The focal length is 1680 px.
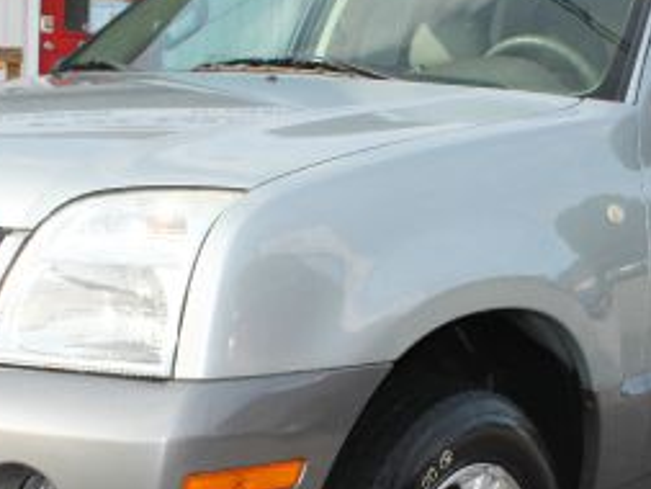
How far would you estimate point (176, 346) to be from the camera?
2500 millimetres

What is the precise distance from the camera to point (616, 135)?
347cm

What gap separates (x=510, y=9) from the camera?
12.8 ft

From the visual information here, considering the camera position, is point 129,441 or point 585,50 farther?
point 585,50

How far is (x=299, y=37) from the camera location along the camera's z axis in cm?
408

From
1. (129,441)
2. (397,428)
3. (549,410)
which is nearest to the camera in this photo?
(129,441)

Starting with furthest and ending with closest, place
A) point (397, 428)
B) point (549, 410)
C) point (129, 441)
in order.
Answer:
point (549, 410) → point (397, 428) → point (129, 441)

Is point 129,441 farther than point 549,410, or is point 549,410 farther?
point 549,410

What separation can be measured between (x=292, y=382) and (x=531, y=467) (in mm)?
721

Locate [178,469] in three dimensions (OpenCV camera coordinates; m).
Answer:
(-0.21, 0.33, 2.44)

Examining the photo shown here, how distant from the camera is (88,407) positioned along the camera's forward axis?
2.47 m

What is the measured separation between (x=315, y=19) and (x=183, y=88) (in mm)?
626

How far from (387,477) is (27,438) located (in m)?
0.64

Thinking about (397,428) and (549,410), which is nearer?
(397,428)

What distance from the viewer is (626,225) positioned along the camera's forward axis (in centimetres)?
341

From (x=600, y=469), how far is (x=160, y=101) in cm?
116

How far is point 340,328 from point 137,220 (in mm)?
364

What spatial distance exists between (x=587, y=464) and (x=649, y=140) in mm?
707

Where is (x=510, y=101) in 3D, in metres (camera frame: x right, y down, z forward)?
(0.38, -0.29, 3.48)

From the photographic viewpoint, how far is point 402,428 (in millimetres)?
2863

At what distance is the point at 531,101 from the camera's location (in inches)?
137

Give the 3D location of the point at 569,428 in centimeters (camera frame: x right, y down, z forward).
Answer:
(50, 37, 339)

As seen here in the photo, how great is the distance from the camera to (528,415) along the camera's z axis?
3.47m
